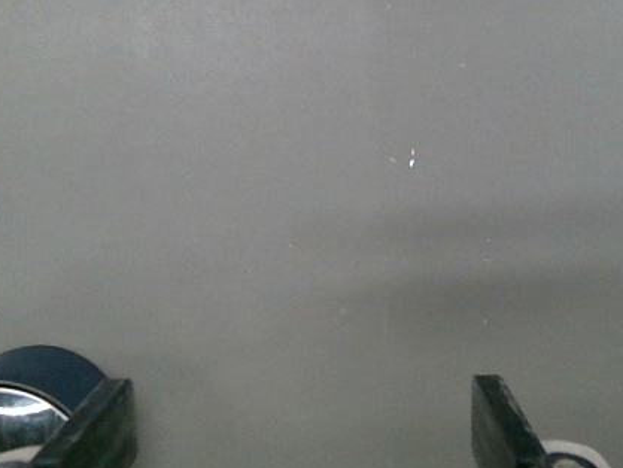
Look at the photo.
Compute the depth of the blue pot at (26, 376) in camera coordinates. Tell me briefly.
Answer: Close to 56.6 cm.
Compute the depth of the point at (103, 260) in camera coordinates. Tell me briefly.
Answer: Close to 58.7 cm.
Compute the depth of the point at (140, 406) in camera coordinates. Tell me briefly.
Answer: Close to 62.8 cm.
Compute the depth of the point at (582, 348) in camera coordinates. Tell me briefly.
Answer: Close to 59.7 cm.
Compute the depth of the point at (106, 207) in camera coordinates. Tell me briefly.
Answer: Close to 57.3 cm.
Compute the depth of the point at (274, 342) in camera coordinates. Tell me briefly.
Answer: Close to 60.5 cm.
